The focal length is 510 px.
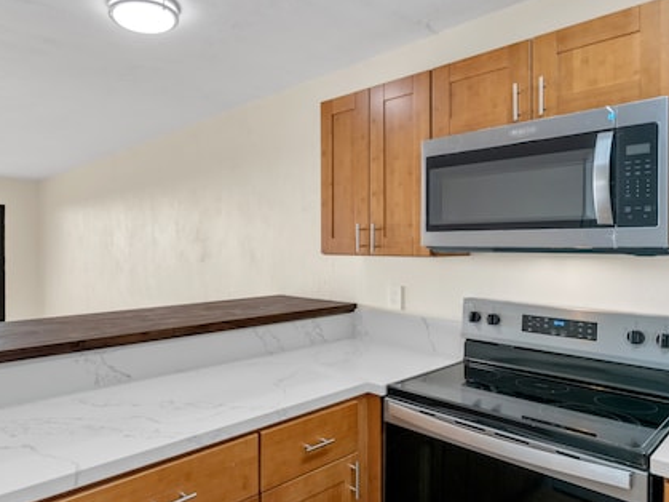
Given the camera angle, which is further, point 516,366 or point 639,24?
point 516,366

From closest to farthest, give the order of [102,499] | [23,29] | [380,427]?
1. [102,499]
2. [380,427]
3. [23,29]

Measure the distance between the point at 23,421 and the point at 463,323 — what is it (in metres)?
1.62

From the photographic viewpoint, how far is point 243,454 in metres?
1.33

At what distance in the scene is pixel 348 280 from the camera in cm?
263

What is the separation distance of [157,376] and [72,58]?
162 cm

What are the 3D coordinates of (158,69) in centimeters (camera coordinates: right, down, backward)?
(-90, -92, -256)

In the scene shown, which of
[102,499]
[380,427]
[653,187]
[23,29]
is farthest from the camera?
[23,29]

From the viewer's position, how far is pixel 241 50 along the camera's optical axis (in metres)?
2.37

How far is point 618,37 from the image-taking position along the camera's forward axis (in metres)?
1.59

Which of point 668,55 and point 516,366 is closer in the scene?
point 668,55

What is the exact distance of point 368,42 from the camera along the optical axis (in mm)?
2363

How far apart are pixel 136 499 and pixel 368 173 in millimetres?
1483

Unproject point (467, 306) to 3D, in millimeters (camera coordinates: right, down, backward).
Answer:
(526, 228, -2141)

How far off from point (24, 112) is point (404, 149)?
8.49ft

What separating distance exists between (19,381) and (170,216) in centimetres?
259

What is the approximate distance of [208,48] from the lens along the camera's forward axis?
2335mm

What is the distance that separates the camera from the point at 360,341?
2.49 meters

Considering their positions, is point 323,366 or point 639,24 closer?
point 639,24

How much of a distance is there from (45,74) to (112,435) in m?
2.14

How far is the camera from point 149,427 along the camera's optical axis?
4.08 feet

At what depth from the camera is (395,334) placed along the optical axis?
2.40 metres

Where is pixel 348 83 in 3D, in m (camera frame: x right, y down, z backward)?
(0.06, -0.83, -2.66)
